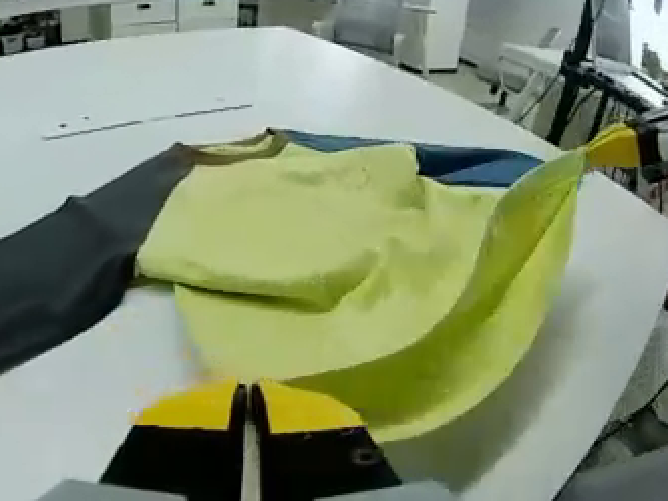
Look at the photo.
Between the point at <302, 308> and the point at <21, 67>, the one closer to the camera is the point at <302, 308>.
Seen from the camera, the point at <27, 427> lies at a depth of 17 centimeters.
The distance from the camera to the point at <556, 73> comes out to 186 centimeters.
As for the point at <125, 471> and the point at <343, 43>, the farther away is the point at <343, 43>.
From the point at <343, 43> to the point at <302, 308> it is 286 centimeters.
The distance of the point at <190, 25> from the point at <21, 67> is about 179 centimeters.
